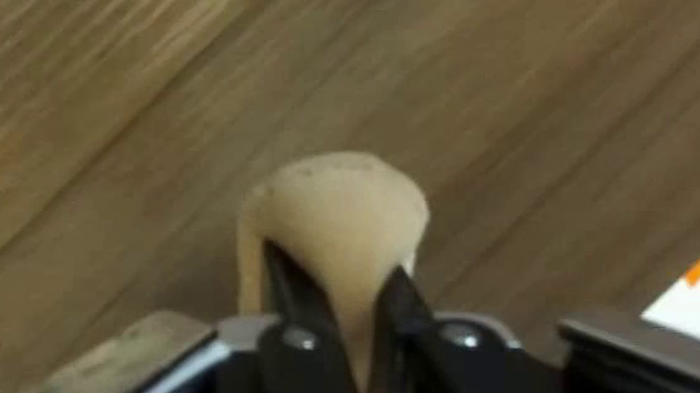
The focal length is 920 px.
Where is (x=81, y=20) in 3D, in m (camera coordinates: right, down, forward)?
(-0.058, -0.038, 0.192)

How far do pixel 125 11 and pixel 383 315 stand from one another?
94mm

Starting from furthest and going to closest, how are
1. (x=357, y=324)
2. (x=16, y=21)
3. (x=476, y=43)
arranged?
(x=476, y=43)
(x=16, y=21)
(x=357, y=324)

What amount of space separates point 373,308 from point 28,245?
3.56 inches

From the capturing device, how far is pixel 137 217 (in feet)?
0.69

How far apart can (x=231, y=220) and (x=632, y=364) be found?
0.380ft

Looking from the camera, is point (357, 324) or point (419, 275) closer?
point (357, 324)

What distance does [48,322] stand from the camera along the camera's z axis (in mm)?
207

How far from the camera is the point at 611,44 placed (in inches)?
10.16

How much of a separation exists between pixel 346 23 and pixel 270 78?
0.02 metres

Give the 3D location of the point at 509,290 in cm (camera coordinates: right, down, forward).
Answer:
(4.3, 2.6, 26.5)

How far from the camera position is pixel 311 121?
0.736 ft

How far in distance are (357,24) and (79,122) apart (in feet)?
0.23

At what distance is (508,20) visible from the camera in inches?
9.51

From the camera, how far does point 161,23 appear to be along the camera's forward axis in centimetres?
20.1

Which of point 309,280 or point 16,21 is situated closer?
point 309,280

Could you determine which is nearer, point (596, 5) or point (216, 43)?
point (216, 43)

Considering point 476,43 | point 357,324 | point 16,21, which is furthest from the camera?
point 476,43

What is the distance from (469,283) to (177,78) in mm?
101

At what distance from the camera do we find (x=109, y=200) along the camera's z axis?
8.11 inches

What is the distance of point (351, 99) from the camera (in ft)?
0.75

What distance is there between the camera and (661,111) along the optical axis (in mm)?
272

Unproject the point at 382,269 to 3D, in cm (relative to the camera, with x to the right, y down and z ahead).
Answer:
(0.5, 1.2, 15.3)
